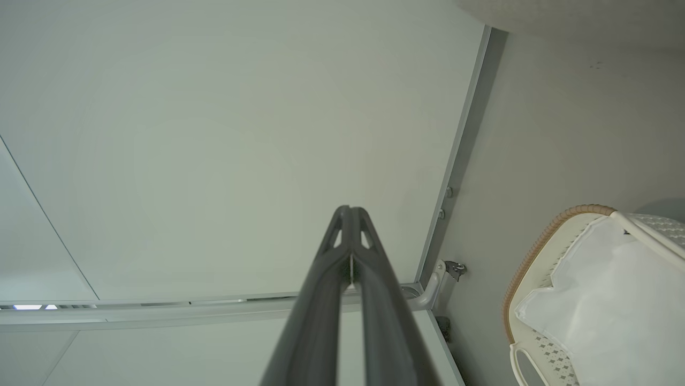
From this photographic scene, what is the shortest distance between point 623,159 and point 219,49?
2.563ft

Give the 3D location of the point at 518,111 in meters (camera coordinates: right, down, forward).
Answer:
(0.419, -0.191, 0.616)

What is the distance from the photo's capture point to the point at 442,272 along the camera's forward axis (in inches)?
33.04

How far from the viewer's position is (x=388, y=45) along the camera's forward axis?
0.61 m

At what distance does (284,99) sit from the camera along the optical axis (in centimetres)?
64.4

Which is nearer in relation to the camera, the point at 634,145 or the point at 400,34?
the point at 634,145

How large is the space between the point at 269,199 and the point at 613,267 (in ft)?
2.41

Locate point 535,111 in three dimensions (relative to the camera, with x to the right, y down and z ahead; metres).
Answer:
(0.425, -0.175, 0.566)

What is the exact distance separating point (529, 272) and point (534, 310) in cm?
7.6

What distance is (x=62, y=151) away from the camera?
2.040 feet

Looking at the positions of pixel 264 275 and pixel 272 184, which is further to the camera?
pixel 264 275

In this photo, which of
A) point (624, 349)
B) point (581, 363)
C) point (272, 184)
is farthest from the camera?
point (272, 184)

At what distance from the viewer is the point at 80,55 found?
1.749 feet

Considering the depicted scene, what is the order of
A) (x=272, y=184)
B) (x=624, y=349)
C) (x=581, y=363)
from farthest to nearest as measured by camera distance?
(x=272, y=184) → (x=581, y=363) → (x=624, y=349)

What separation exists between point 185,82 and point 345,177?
18.03 inches

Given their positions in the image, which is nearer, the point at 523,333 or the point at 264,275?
the point at 523,333

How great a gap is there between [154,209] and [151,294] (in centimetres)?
37.3

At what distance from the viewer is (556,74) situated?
51.4 centimetres

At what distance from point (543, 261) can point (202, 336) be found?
0.90 m

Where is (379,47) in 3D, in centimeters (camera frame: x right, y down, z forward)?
(8.9, -33.8, 61.4)

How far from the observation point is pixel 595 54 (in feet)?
1.44

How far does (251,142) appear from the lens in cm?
68.4

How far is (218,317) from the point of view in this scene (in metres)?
0.86
